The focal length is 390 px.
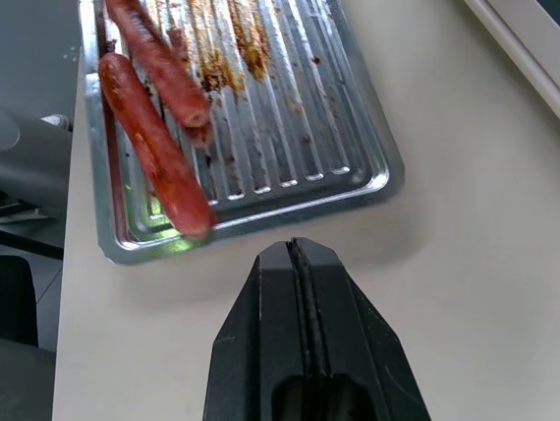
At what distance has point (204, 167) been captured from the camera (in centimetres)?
19.9

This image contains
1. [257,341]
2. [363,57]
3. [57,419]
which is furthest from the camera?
[363,57]

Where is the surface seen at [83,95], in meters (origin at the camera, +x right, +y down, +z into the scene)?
(-0.109, -0.063, 0.213)

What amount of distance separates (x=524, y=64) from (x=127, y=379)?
233mm

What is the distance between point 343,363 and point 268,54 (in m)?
0.204

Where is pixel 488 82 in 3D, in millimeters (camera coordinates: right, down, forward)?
(119, -73, 223)

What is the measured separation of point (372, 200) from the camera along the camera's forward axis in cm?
18.9

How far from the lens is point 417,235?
187mm

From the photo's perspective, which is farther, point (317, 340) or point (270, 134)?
point (270, 134)

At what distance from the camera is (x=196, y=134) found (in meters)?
0.205

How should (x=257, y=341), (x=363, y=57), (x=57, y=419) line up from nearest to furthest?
(x=257, y=341), (x=57, y=419), (x=363, y=57)

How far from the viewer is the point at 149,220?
189 millimetres

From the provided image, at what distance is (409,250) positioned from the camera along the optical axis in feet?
0.606

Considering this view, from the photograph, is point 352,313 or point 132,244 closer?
point 352,313

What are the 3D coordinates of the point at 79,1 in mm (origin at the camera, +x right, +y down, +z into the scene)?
(-126, -131, 242)

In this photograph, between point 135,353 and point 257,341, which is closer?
point 257,341

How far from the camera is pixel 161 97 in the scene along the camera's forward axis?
0.205 metres

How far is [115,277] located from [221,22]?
16.2cm

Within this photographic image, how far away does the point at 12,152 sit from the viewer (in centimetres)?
38.1

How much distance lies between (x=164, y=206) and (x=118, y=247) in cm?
3.1

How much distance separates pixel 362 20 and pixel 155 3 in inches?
5.17

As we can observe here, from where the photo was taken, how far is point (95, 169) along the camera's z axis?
0.641 feet

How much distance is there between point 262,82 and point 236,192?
0.069 meters
